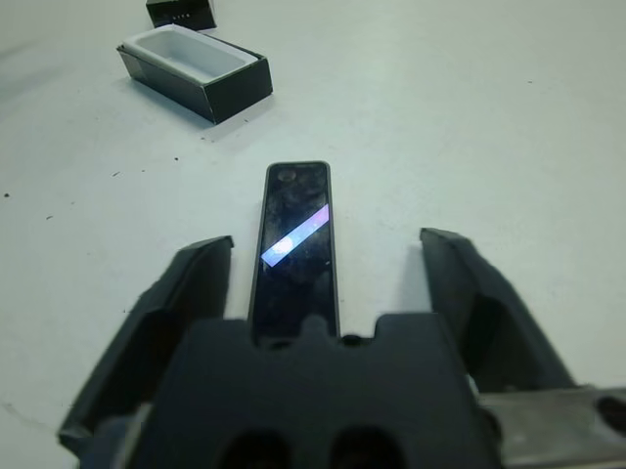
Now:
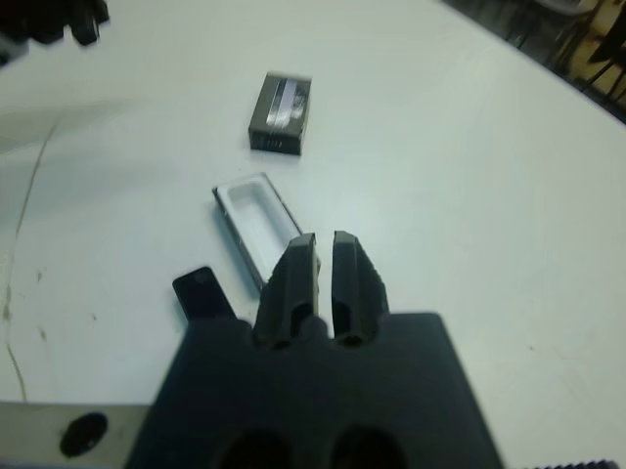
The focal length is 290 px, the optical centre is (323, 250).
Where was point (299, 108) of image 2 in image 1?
out of view
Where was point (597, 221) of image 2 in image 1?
out of view
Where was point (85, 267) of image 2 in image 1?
out of view
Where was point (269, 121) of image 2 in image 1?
out of view
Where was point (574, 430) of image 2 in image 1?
out of view
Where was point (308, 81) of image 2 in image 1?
out of view
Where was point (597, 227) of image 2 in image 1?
out of view
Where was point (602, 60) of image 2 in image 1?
out of view
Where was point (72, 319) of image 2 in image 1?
out of view
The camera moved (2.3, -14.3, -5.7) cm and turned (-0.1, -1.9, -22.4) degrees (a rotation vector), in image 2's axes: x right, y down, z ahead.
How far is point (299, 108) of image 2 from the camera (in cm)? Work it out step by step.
Match in image 1: out of view, so can't triangulate
Estimated depth ≈ 31.2 cm
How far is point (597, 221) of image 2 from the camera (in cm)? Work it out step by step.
Match in image 1: out of view, so can't triangulate
Estimated depth ≈ 30.0 cm
